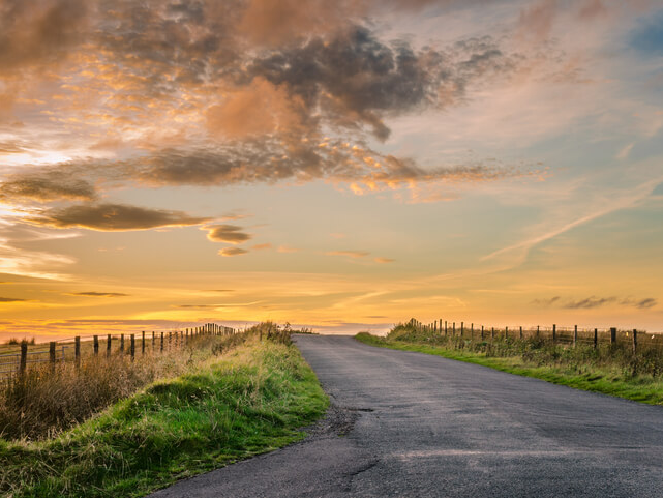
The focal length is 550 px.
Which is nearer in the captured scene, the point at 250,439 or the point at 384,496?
the point at 384,496

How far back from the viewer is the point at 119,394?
1792 cm

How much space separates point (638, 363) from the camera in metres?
21.2

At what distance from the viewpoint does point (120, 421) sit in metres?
9.97

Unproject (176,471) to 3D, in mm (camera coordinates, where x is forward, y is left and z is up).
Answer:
(8456, 2355, -3383)

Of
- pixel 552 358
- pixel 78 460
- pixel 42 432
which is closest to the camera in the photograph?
pixel 78 460

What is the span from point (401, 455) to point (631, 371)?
572 inches

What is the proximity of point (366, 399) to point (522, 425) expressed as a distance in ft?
16.2

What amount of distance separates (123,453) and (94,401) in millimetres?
9881

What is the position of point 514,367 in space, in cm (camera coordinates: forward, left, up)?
(2572, -856, -552)

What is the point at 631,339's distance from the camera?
37.4m

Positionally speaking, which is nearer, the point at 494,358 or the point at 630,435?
the point at 630,435

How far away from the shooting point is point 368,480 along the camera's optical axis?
753 cm

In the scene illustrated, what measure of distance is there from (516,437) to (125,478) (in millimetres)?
6721

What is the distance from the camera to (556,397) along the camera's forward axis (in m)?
16.3

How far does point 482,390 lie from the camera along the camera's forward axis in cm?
1668

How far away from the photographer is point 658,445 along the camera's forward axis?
32.3ft

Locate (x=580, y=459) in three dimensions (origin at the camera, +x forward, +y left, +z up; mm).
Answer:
(8563, -3888, -3278)

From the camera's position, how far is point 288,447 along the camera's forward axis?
32.4 ft

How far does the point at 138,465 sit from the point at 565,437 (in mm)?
7544

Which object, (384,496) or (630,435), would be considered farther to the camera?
(630,435)

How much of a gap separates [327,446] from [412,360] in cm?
1870

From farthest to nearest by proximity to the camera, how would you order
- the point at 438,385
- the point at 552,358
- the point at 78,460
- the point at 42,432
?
1. the point at 552,358
2. the point at 438,385
3. the point at 42,432
4. the point at 78,460
